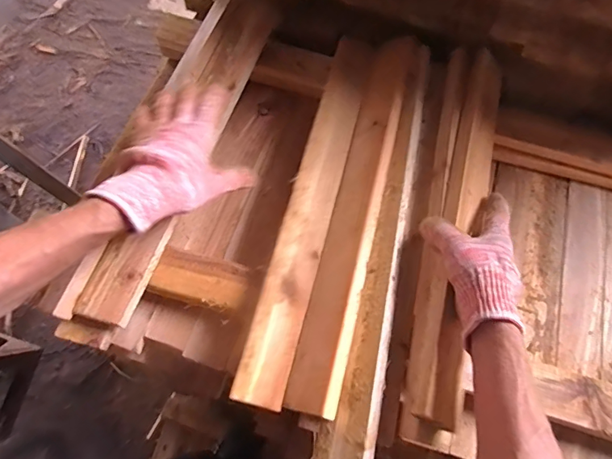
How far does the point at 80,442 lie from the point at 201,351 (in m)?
1.857

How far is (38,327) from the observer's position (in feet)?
6.947

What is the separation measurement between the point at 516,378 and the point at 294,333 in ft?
0.694

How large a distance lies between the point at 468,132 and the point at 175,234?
1.280 feet

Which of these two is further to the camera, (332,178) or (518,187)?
(518,187)

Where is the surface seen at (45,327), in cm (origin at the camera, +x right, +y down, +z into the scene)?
(-125.6, 47.2, 210.7)

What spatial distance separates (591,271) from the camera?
0.559 metres

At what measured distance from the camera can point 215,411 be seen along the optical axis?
125.5 centimetres

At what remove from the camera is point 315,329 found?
45.6 cm

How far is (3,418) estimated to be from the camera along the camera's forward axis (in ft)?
5.248

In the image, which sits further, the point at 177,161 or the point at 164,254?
the point at 164,254

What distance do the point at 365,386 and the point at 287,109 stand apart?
1.338 ft

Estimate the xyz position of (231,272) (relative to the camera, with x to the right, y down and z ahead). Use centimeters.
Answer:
(-8.7, 5.0, 50.9)

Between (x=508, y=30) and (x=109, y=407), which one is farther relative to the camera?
(x=109, y=407)

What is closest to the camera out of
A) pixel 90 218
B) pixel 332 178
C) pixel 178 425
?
pixel 90 218

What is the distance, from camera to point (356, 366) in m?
0.426

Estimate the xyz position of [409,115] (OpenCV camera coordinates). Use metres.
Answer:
(0.130, -0.144, 0.548)

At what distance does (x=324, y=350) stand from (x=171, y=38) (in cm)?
51.7

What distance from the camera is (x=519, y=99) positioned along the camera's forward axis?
64.5 centimetres

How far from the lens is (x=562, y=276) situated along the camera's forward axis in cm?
55.7

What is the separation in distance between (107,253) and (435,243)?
348 millimetres

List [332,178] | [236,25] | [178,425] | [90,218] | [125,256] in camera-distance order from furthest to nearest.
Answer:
[178,425], [236,25], [332,178], [125,256], [90,218]

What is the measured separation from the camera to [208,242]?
56.1 cm
